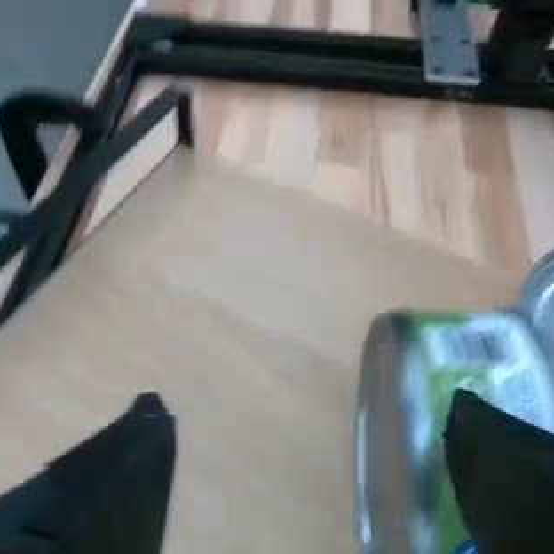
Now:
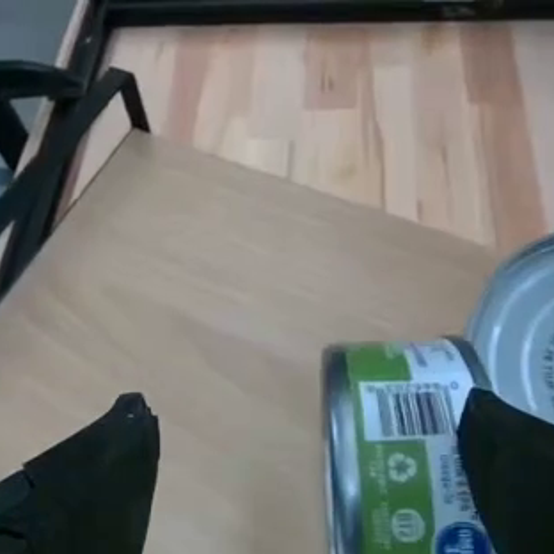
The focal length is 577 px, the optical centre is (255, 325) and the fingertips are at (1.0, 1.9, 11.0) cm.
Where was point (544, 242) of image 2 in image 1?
out of view
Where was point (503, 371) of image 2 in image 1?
[547, 345]
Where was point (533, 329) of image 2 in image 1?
out of view
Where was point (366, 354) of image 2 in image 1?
[434, 314]
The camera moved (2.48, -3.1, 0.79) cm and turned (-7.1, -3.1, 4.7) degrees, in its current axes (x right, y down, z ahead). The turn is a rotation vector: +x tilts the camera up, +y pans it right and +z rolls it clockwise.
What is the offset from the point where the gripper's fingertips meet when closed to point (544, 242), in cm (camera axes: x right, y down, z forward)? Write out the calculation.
Match in image 1: out of view, so can't triangulate
Depth by eye ≈ 15.6 cm
Right of the camera = (x - centre x) * depth / focal length = (544 - 255) * 15.6 / 577 = 7.8 cm
Down from the camera = (y - centre y) * depth / focal length = (242 - 325) * 15.6 / 577 = -2.2 cm
From the fingertips = (right, down, depth) - fingertips = (7.8, -2.2, 15.6) - (1.0, 1.9, 11.0) = (6.8, -4.1, 4.6) cm
Would closing now pinch that exact spot? no
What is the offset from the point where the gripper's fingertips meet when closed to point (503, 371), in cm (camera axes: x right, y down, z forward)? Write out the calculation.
Match in image 1: (547, 345)
Lens distortion: small
Without the rotation = (547, 345) rotated by (7.1, 3.1, -4.7) degrees = (587, 247)
Disparity in y = 247 - 371 = -124 px
Pixels from centre = 247 - 325 = -78 px
Depth = (focal length * move down - pixels from centre * move ahead) / disparity = (577 * (-3.1) - (-78) * 0.79) / (-124) = (-1788.7 - (-61.62)) / (-124) = -1727.08 / (-124) = 13.9 cm
Right of the camera = (x - centre x) * depth / focal length = (503 - 255) * 13.9 / 577 = 6.0 cm
Down from the camera = (y - centre y) * depth / focal length = (371 - 325) * 13.9 / 577 = 1.1 cm
From the fingertips = (right, down, depth) - fingertips = (6.0, 1.1, 13.9) - (1.0, 1.9, 11.0) = (5.0, -0.8, 2.9) cm
Would closing now pinch that exact spot? no
